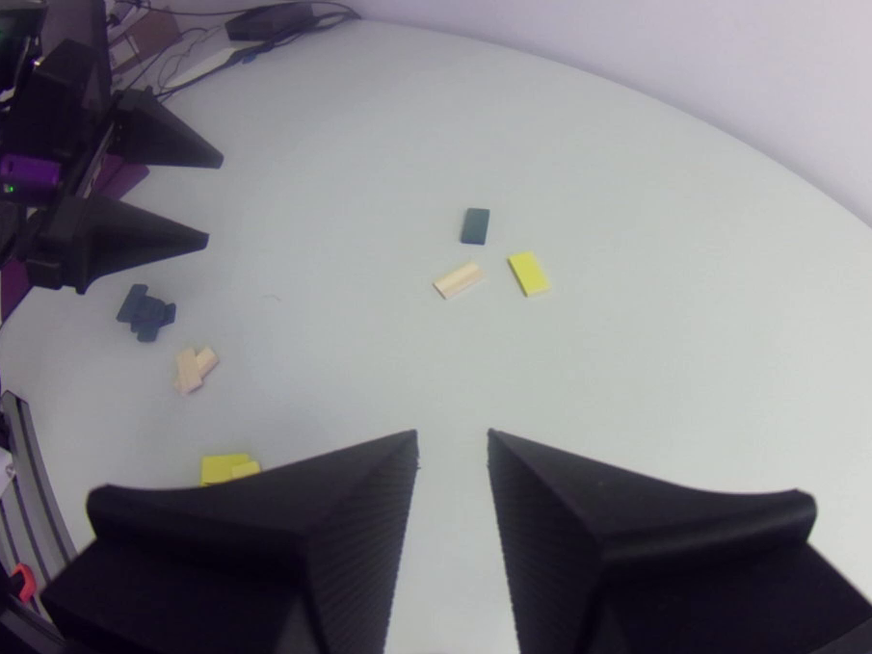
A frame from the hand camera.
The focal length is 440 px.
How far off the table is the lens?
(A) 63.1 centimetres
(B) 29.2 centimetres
(B) 29.2 centimetres
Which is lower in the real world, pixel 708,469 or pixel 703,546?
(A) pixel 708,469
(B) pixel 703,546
(A) pixel 708,469
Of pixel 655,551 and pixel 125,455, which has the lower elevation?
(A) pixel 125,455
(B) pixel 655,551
(A) pixel 125,455
